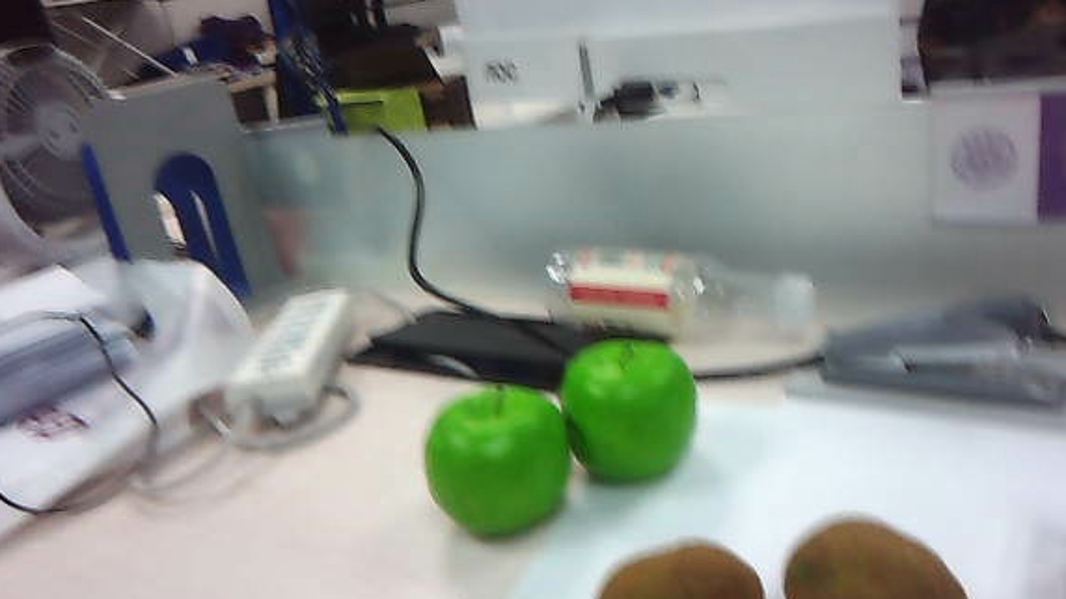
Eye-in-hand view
Nearer to camera: the white power strip, or the green apple at (627, 392)? Answer: The green apple.
How much jaw opening does the green apple at (627, 392) require? Answer: 7.2 cm.
